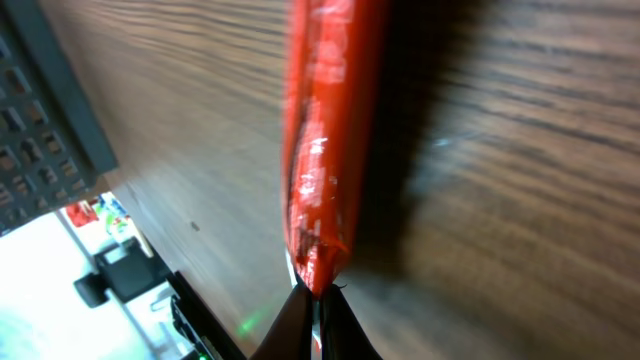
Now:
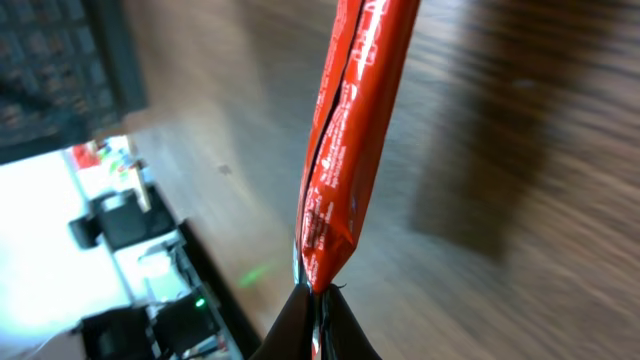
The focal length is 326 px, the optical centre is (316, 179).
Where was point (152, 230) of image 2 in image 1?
[159, 275]
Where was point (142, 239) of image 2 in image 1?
[150, 286]
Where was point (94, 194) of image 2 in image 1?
[95, 249]
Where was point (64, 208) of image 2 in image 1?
[67, 269]
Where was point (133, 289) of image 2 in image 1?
[150, 336]
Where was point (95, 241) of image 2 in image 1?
[104, 296]
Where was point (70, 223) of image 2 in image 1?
[75, 282]
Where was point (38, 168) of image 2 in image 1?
[34, 234]
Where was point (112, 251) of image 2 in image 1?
[122, 303]
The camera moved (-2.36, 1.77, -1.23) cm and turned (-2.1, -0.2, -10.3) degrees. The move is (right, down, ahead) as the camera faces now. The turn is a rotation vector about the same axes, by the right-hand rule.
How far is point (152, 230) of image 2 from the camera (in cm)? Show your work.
Same point in image 1: (159, 275)
Lens distortion: small
With the camera's turn undone = (159, 275) rotated by (2.1, 0.2, 10.3) degrees = (148, 233)
Parallax in x = 148 − 152 = -4 px, too small to triangulate
Depth ≈ 243.9 cm
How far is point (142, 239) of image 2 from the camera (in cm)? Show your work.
Same point in image 1: (150, 286)
Lens distortion: small
With the camera's turn undone = (150, 286) rotated by (2.1, 0.2, 10.3) degrees = (138, 242)
Parallax in x = 138 − 142 = -4 px, too small to triangulate
Depth ≈ 244.2 cm
